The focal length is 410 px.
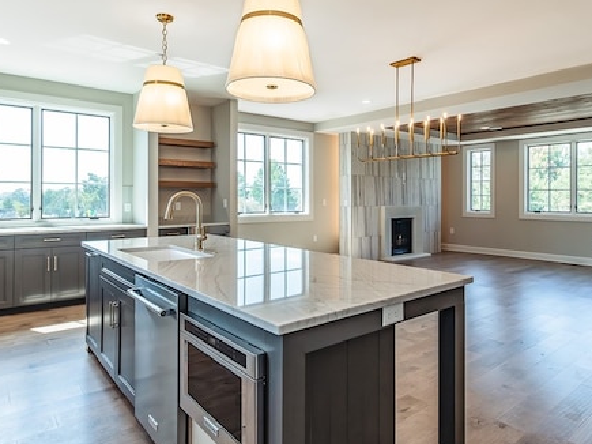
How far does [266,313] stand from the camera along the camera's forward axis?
1.33 metres

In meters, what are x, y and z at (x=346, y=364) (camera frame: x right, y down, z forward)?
(0.19, 0.52, 1.55)

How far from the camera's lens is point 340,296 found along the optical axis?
1.57 meters

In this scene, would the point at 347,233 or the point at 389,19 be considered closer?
the point at 389,19

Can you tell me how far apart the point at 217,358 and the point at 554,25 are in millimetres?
3482

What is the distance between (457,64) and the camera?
4.09 meters

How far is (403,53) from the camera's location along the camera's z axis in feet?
12.5

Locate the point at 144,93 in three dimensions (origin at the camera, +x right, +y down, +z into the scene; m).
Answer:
(-1.04, -0.89, 2.79)

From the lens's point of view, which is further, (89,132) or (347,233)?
(347,233)

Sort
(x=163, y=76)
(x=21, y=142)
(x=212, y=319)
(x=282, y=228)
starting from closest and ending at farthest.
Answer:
1. (x=212, y=319)
2. (x=163, y=76)
3. (x=21, y=142)
4. (x=282, y=228)

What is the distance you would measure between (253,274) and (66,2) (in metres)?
2.47

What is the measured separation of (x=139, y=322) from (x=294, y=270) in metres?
0.87

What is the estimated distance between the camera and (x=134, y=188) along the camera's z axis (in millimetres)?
5528

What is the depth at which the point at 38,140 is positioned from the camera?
496cm

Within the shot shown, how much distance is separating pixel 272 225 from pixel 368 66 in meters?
3.51

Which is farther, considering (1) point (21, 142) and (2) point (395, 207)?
(2) point (395, 207)

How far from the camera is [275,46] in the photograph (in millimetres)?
1646

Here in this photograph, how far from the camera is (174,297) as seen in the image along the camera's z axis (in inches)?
72.3

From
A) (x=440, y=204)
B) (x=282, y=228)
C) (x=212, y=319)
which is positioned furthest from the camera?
(x=440, y=204)

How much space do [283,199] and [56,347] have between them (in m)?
4.40

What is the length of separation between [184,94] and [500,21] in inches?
98.0

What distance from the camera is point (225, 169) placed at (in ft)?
19.0

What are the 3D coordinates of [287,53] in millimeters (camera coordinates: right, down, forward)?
(-33, -701, 1659)
